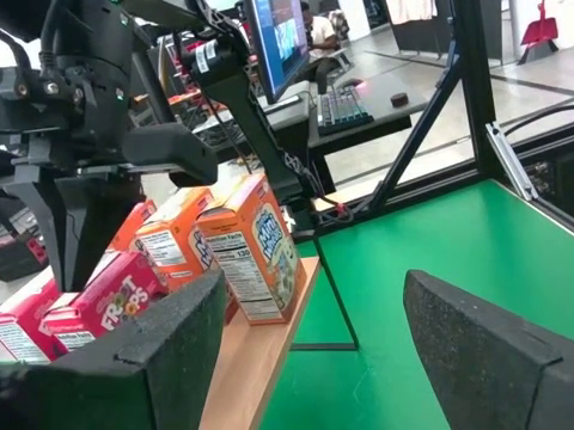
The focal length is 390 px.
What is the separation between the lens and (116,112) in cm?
26.7

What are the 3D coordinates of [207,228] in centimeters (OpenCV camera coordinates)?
(-6.5, 1.1, 31.5)

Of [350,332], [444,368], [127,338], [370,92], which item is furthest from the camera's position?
[370,92]

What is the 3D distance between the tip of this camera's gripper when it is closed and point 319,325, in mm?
462

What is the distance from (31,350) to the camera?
29.2 cm

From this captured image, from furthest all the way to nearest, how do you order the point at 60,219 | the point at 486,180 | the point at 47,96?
the point at 486,180, the point at 60,219, the point at 47,96

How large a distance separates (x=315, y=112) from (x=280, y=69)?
0.847 ft

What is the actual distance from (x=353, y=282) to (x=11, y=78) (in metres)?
0.511

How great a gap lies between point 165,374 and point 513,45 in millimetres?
4667

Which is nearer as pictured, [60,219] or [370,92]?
[60,219]

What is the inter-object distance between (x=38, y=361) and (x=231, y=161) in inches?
35.24

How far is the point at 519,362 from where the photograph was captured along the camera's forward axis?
0.063 m

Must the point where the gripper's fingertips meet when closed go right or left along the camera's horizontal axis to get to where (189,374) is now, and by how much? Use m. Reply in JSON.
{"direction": "left", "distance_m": 0.028}

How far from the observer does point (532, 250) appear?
531 mm

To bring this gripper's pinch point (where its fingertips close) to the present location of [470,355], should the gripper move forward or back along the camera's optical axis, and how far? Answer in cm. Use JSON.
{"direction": "back", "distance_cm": 3.4}

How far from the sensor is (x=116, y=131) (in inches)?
10.41

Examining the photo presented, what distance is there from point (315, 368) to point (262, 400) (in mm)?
210

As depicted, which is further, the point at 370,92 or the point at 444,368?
the point at 370,92

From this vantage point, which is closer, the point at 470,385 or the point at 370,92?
the point at 470,385

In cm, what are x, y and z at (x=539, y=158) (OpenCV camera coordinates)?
(46.9, -10.5, 72.1)

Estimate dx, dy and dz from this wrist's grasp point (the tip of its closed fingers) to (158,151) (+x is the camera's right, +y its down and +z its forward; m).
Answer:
(-0.082, -0.057, 0.112)

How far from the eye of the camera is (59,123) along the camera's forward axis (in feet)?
0.750

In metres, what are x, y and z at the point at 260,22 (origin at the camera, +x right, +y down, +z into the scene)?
(-0.065, -0.464, 0.929)

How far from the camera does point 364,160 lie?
314.3cm

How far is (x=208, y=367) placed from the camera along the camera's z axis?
0.090m

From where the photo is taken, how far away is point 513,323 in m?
0.074

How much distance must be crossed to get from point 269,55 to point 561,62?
3.795 meters
